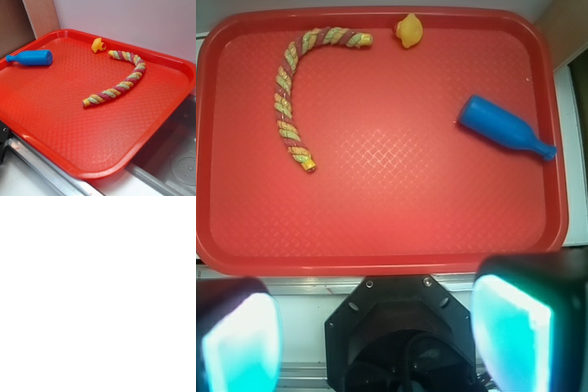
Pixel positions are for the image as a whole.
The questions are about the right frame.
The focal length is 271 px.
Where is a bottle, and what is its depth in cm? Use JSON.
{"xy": [504, 127], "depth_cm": 27.9}
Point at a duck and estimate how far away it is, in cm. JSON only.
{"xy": [408, 30], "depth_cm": 29.3}
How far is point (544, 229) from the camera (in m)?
0.295
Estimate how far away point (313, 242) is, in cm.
28.8
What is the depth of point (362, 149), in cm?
29.9
